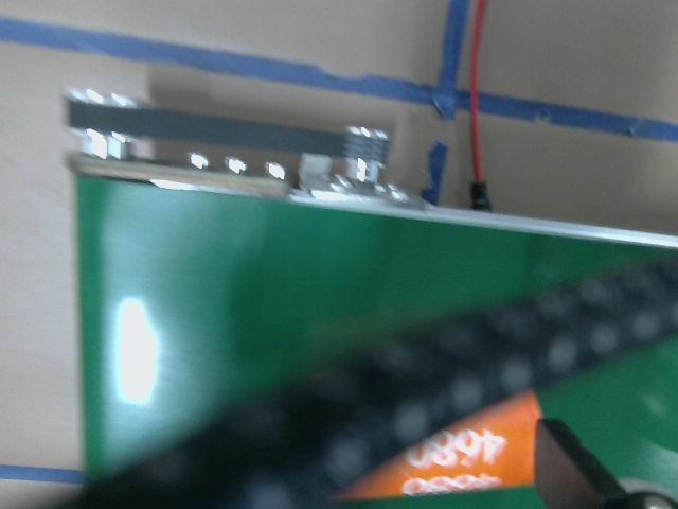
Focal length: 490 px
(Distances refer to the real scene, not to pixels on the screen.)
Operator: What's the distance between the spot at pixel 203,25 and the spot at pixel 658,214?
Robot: Close to 26.0 cm.
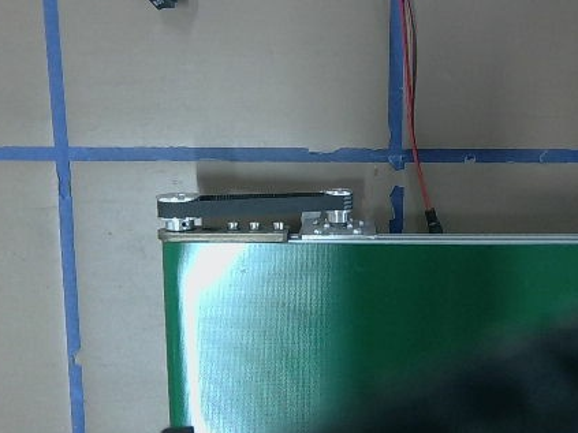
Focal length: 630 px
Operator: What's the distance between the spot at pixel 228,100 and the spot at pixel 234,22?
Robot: Close to 5.3 cm.
